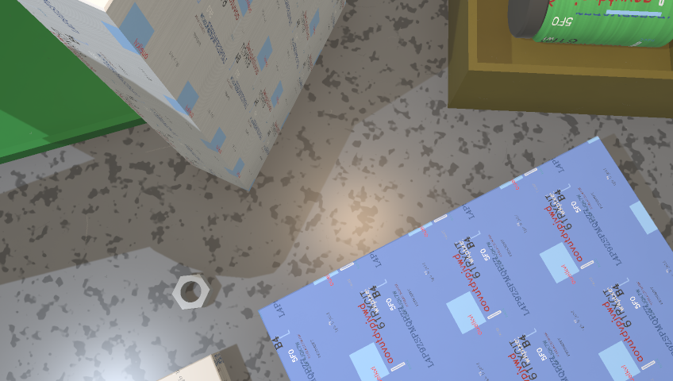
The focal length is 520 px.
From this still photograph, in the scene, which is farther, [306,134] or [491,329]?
[306,134]

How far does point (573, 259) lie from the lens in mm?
372

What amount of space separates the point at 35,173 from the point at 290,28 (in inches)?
10.20

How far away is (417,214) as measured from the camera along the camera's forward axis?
0.434m

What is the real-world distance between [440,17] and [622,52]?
0.162m

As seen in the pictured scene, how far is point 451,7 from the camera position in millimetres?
461

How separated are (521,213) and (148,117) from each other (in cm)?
26.3

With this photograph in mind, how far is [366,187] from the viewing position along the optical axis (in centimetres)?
43.9

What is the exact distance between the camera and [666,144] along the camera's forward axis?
44.5cm

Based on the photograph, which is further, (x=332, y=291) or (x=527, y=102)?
(x=527, y=102)

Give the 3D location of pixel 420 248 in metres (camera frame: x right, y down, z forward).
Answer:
(0.060, 0.041, 0.374)

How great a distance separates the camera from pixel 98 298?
42.1cm

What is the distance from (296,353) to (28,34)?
0.369 m

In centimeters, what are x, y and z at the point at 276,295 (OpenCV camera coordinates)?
(-4.8, 8.5, 42.1)

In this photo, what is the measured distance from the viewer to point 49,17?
206mm

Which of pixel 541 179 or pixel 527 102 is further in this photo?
pixel 527 102

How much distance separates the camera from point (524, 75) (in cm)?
38.5

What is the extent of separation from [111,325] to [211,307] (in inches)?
3.16

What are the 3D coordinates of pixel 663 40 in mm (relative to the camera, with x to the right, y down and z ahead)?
(261, -120, 418)

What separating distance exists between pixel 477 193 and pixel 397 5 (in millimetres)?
186

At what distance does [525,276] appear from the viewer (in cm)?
36.9
